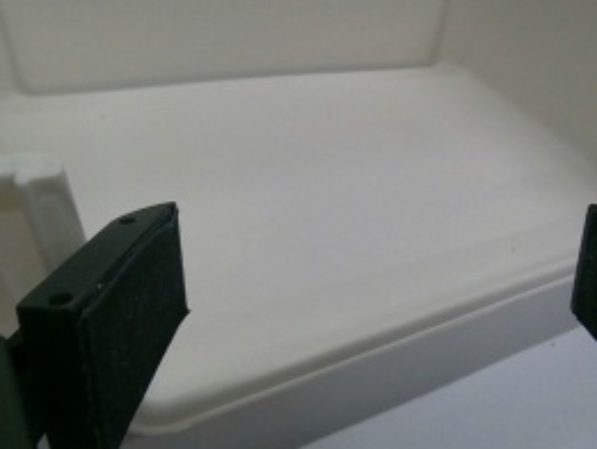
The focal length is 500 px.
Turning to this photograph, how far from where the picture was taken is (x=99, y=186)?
197 mm

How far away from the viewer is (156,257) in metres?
0.083

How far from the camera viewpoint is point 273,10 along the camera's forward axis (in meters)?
0.270

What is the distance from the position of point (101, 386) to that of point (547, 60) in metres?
0.288

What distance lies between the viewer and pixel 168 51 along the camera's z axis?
25.9 cm

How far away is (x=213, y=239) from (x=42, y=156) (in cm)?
10.6

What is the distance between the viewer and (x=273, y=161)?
22.7 cm

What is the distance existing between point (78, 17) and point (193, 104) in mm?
63

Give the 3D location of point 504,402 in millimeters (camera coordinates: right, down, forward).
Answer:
(65, 56, 152)

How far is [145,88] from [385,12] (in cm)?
15.0

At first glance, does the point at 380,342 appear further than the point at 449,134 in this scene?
No

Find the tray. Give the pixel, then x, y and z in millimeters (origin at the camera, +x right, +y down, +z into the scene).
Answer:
(556, 74), at (144, -84, 267)

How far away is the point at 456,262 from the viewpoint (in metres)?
0.192

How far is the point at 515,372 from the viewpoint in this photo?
16.0 centimetres

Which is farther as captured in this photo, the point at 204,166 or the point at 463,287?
the point at 204,166

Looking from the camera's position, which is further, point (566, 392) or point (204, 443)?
point (566, 392)

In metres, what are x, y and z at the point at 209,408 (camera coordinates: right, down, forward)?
(-0.020, 0.041, 0.113)

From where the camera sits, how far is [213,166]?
219 mm
